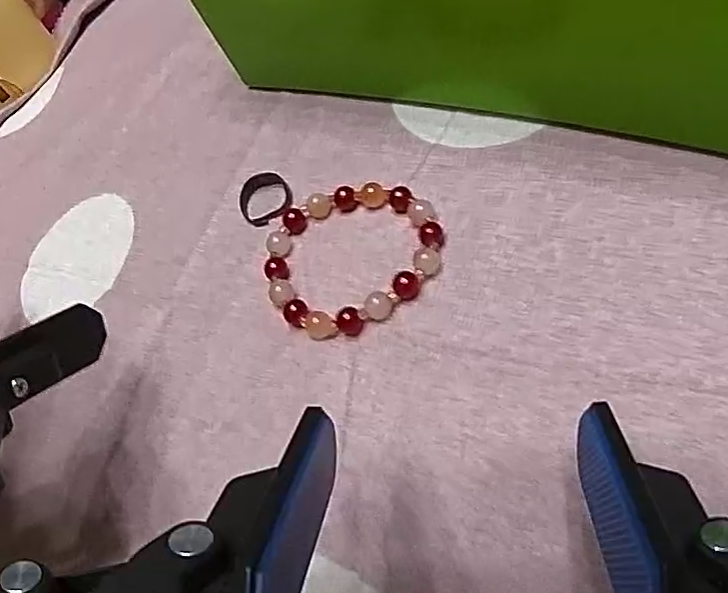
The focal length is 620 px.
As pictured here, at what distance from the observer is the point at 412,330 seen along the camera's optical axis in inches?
6.91

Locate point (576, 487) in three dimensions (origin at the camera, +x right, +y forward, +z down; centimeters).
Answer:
(5.0, 13.7, 4.7)

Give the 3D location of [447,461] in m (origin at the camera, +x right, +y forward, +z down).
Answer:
(0.021, 0.153, 0.042)

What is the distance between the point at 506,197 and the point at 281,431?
98 mm

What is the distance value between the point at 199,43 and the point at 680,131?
253mm

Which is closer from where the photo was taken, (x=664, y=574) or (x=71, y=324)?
(x=664, y=574)

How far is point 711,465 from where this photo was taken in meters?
0.126

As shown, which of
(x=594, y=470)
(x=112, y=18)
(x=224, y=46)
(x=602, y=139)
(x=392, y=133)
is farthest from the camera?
(x=112, y=18)

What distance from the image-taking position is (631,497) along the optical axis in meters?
0.085

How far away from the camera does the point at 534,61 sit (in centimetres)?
16.9

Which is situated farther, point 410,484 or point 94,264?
point 94,264

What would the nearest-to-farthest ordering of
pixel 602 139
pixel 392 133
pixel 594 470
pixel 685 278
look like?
pixel 594 470
pixel 685 278
pixel 602 139
pixel 392 133

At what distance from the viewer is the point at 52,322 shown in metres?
0.164

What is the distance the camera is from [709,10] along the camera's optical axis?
0.120 m

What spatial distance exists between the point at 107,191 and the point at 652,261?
0.234m

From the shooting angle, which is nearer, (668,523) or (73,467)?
(668,523)

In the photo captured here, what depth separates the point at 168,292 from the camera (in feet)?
0.725

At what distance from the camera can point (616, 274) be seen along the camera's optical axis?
0.523 ft

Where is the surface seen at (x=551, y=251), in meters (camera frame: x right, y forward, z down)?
(0.054, 0.171, -0.013)

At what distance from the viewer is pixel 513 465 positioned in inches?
5.76

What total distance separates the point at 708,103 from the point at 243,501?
154 mm

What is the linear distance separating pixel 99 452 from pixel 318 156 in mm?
134

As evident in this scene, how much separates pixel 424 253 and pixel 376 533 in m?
0.081
